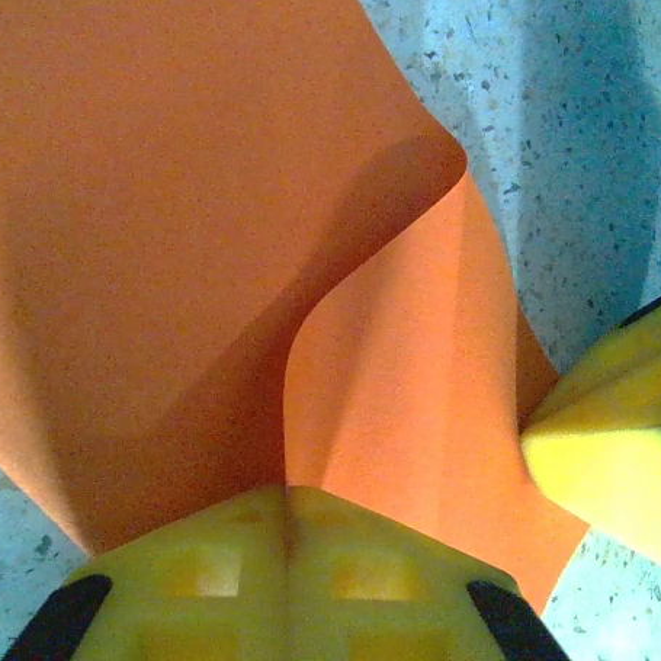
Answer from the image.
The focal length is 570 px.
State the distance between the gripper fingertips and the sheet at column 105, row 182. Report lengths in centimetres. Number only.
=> 6.0
